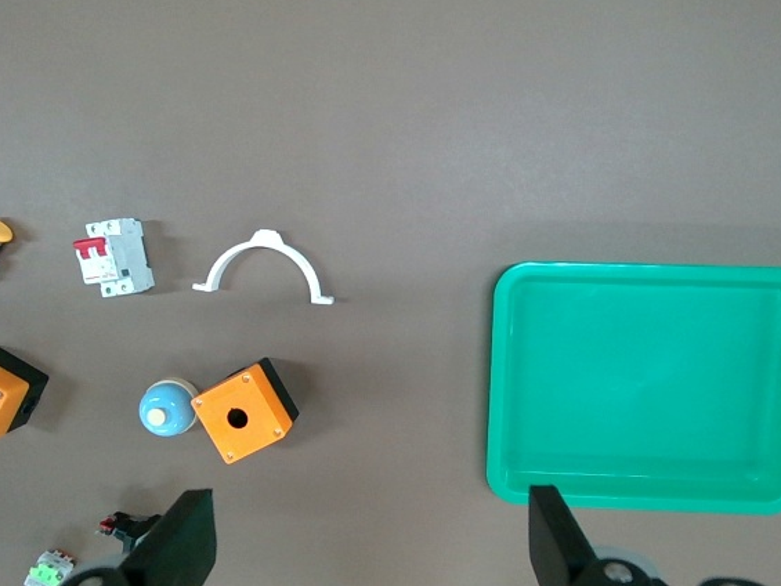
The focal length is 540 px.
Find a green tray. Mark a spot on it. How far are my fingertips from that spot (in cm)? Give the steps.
Where the fingertips would meet: pixel (371, 496), depth ≈ 16.4 cm
Green tray: pixel (654, 386), depth ≈ 57.1 cm
Forward = object depth - fingertip depth = 57.1 - 16.4 = 40.7 cm
Right of the fingertips ≈ 27.6 cm
Down from the fingertips ≈ 3.1 cm
Total distance = √(forward² + right² + down²) = √(40.7² + 27.6² + 3.1²) = 49.3 cm
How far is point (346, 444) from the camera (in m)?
0.604
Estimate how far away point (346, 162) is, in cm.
55.7
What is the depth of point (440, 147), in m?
0.549
